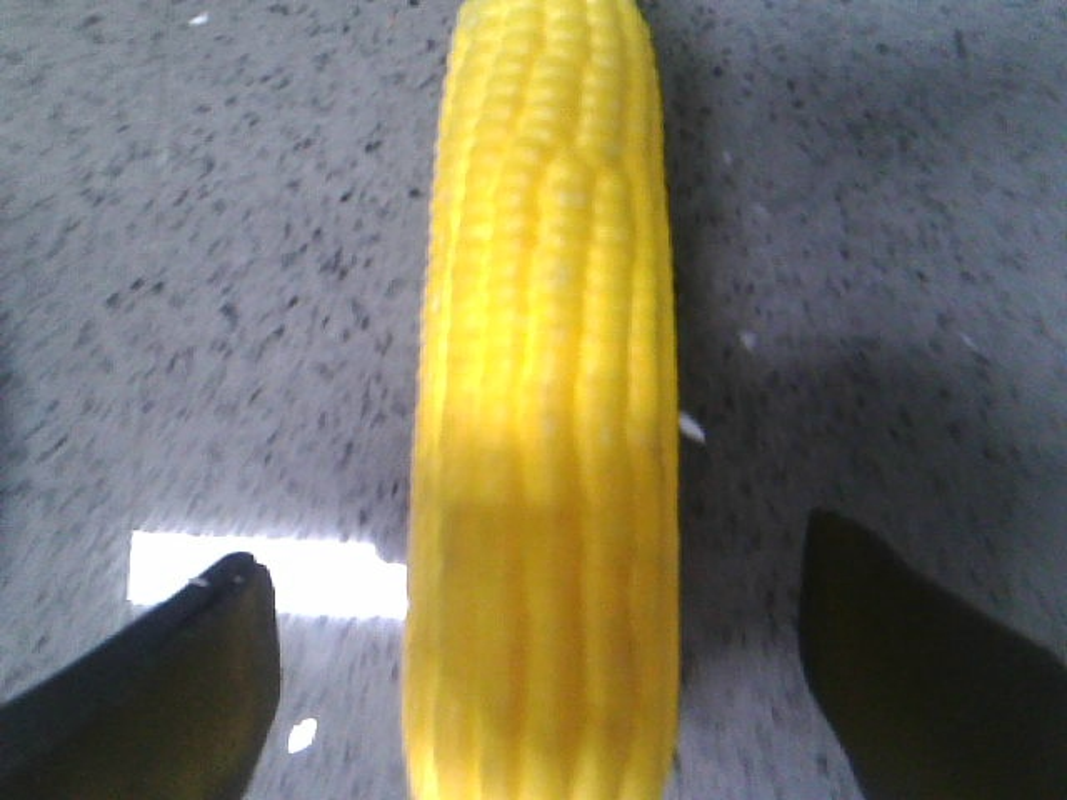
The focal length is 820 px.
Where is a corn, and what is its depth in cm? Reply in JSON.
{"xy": [542, 634], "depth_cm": 13.3}
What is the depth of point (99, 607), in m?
0.188
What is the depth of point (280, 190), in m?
0.187
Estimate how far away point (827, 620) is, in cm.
11.0
